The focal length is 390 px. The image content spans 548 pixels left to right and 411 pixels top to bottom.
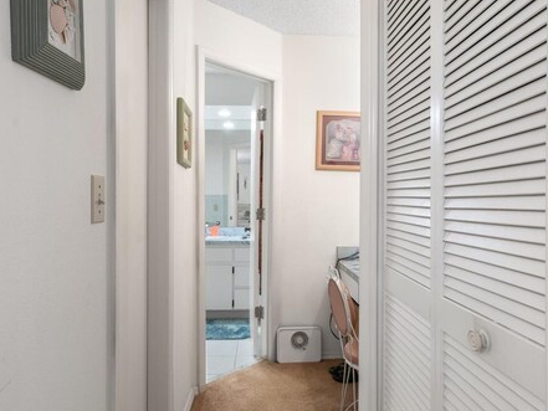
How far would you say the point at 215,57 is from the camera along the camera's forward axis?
2499mm

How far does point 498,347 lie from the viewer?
29.8 inches

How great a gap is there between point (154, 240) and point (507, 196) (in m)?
1.38

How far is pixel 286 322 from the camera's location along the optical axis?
9.71 feet

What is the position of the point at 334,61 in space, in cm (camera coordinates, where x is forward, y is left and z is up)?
(299, -47, 111)

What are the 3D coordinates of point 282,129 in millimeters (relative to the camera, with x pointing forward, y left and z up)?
(2959, -68, 578)

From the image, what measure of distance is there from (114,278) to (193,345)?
1.45 meters

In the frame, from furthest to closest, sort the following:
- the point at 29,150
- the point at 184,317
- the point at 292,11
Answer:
the point at 292,11 → the point at 184,317 → the point at 29,150

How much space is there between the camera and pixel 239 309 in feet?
12.7

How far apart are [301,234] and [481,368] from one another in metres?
2.18

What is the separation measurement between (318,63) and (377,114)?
167 cm

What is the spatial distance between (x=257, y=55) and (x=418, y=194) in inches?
79.2

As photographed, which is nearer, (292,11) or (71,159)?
(71,159)

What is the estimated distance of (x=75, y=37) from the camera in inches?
31.7

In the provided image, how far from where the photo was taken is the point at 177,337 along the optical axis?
190 cm

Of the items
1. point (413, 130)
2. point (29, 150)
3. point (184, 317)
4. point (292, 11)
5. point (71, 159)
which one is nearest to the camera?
point (29, 150)

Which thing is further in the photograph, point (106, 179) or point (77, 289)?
point (106, 179)

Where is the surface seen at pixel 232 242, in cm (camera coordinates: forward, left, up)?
(385, 40, -37)

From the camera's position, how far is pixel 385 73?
4.80ft

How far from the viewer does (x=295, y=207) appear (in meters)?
2.99

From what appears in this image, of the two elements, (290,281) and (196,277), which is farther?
(290,281)

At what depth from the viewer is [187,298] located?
7.11 ft

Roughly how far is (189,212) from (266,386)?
1.27 meters
